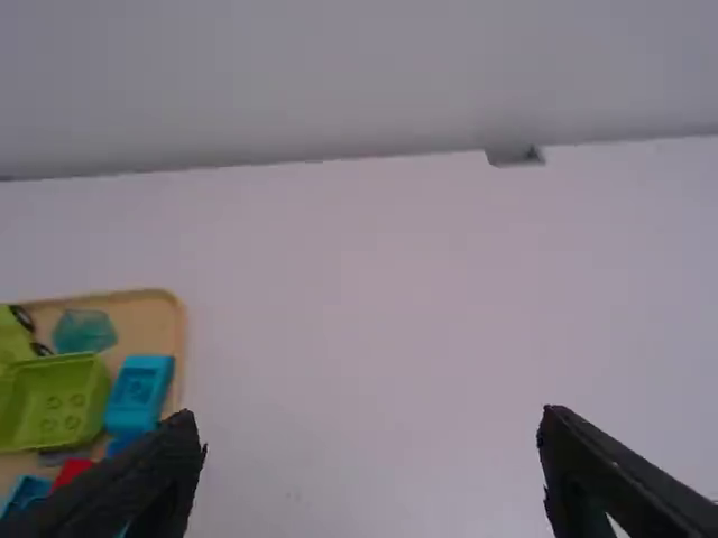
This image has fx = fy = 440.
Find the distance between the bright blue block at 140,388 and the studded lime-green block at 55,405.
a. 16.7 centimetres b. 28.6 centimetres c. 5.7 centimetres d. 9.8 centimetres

c.

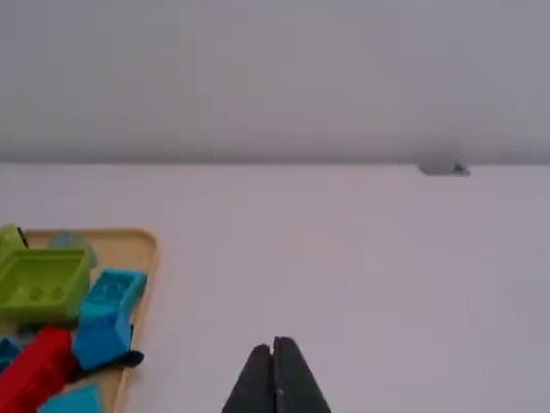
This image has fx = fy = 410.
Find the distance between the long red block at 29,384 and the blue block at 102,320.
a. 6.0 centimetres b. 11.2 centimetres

a.

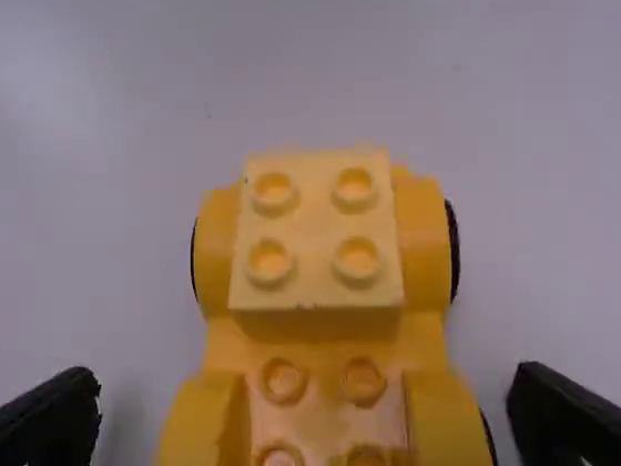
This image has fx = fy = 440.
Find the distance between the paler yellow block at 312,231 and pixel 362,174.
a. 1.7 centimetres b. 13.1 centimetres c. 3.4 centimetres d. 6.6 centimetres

a.

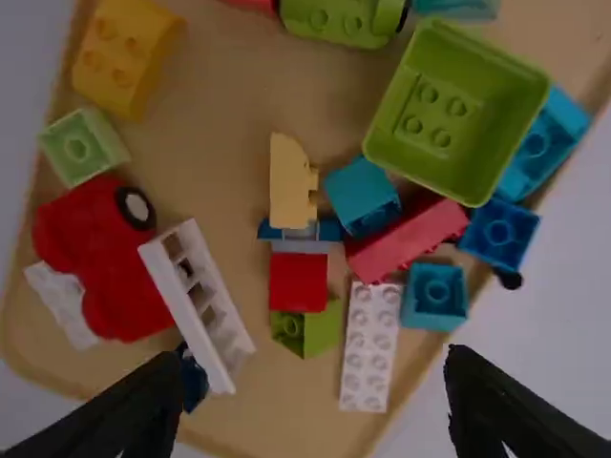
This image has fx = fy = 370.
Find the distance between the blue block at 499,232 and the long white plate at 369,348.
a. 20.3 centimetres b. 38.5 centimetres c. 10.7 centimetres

c.

